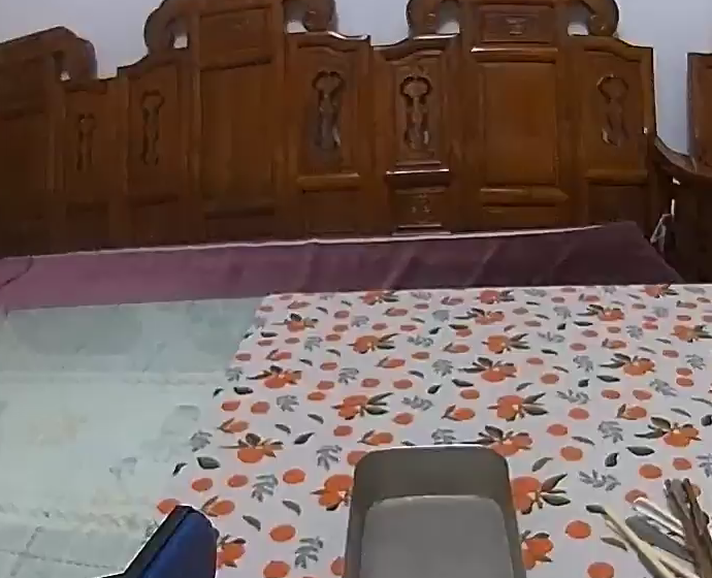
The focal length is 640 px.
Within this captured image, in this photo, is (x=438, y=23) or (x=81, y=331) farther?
(x=438, y=23)

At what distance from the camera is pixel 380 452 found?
51.3 cm

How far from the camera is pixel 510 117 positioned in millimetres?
1476

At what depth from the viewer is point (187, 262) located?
147.5 cm

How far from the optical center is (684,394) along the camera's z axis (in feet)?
2.030

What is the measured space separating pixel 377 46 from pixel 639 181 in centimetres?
73.1

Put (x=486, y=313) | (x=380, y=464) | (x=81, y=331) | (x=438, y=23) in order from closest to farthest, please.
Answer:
1. (x=380, y=464)
2. (x=486, y=313)
3. (x=81, y=331)
4. (x=438, y=23)

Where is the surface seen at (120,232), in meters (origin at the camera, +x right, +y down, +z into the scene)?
(-0.656, -0.159, 1.669)

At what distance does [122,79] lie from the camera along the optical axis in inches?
63.49

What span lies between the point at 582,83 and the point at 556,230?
0.379 metres

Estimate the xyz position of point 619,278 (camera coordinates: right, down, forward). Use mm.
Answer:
(519, -25, 1180)

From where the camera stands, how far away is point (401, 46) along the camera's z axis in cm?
149.3

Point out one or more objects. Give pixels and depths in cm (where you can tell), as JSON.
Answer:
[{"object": "orange-print tablecloth", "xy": [577, 392], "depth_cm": 64.7}, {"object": "empty rectangular metal tray", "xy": [438, 568], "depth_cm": 44.6}, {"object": "glass-topped table", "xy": [61, 413]}, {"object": "carved wooden sofa", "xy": [309, 145], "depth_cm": 156.0}]

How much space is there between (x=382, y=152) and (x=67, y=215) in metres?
0.914

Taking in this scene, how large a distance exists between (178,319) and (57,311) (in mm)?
262

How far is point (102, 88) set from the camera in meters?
1.623

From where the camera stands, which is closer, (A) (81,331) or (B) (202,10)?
(A) (81,331)

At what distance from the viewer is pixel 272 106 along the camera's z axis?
61.45 inches
